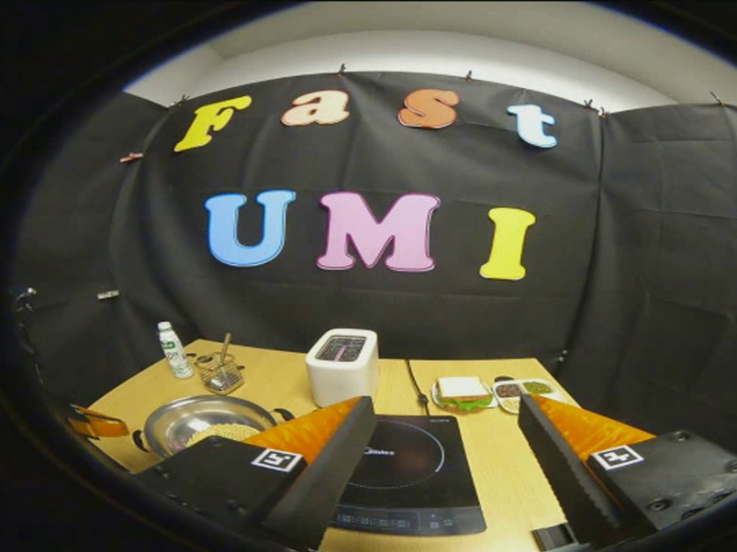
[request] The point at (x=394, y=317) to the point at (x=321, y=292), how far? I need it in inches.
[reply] Somewhere around 10.7 in.
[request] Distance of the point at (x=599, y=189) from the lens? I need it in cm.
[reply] That's 76.4 cm.
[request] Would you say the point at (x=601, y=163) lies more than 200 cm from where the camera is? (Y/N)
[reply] N
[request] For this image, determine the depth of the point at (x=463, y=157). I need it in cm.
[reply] Depth: 83.3 cm.
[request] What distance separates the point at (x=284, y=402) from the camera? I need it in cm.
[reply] About 59.4 cm.
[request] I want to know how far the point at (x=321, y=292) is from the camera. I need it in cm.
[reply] Roughly 95.9 cm.
